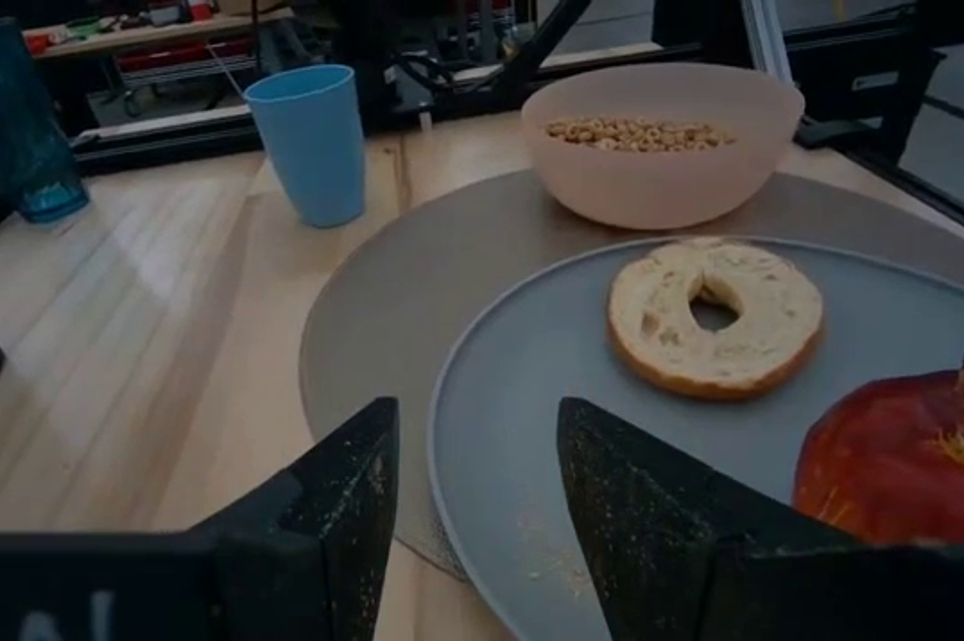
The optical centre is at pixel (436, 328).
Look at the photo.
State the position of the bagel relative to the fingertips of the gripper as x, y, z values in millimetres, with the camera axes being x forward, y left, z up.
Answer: (143, -118, 3)
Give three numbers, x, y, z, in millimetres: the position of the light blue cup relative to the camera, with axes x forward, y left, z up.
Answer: (378, 87, 148)
